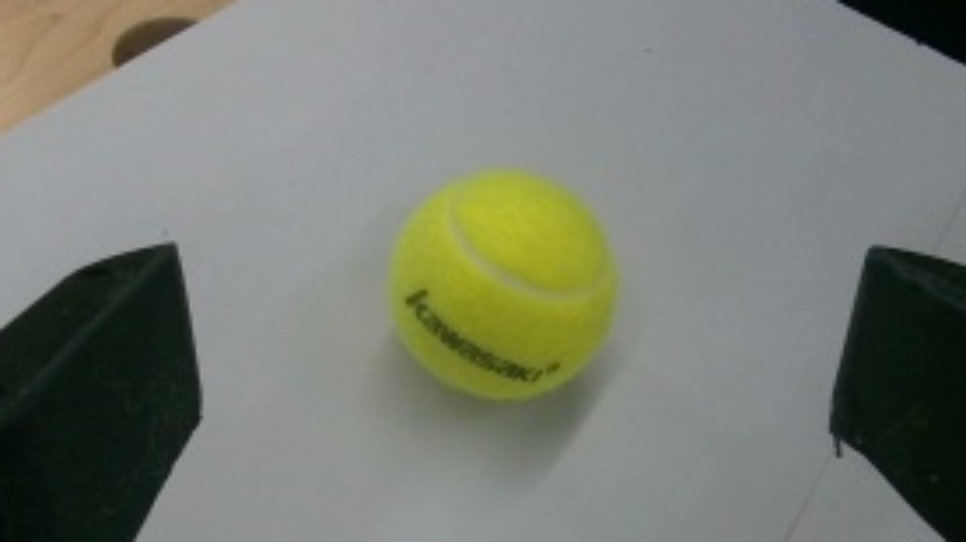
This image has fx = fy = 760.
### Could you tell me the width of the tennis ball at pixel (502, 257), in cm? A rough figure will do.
It measures about 6 centimetres.

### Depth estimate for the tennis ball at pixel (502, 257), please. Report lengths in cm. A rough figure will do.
Roughly 19 centimetres from the viewpoint.

